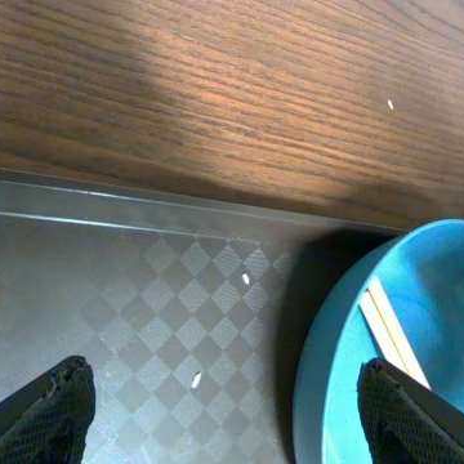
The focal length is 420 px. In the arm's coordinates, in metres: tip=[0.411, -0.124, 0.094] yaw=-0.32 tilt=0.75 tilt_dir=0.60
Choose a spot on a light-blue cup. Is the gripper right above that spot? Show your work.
Light-blue cup: at (449, 270)
Where the gripper would land: (108, 333)
Gap right in the image ~ 0.208 m
Gap up in the image ~ 0.032 m
Image right, in the arm's axes = (cos(yaw), sin(yaw)) = (cos(-0.32), sin(-0.32)) = (0.949, -0.315)
Image up, in the arm's axes = (-sin(yaw), cos(yaw)) = (0.315, 0.949)
Move = gap right * image right + gap up * image up = 0.208 * (0.949, -0.315) + 0.032 * (0.315, 0.949) = (0.207, -0.035) m
Target = tip + move = (0.411, -0.124) + (0.207, -0.035) = (0.618, -0.159) m
Length of the move = sqrt(0.207**2 + (-0.035)**2) = 0.210 m
Lined up (within 0.02 m)? 0.210 >= 0.02, so no
